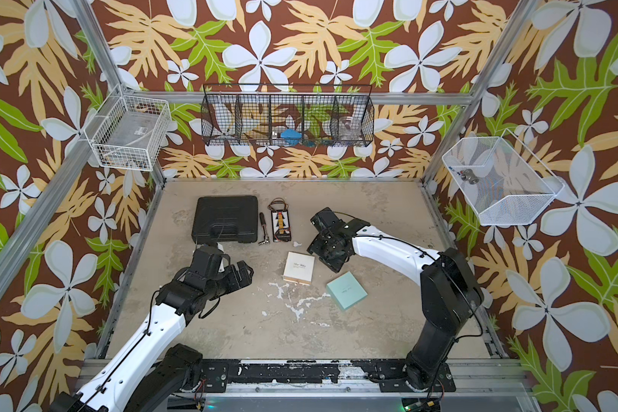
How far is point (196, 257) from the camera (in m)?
0.609
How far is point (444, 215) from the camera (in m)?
1.154
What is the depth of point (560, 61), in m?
0.667
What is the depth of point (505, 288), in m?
0.828
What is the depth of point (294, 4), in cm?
75.2
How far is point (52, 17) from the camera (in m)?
0.673
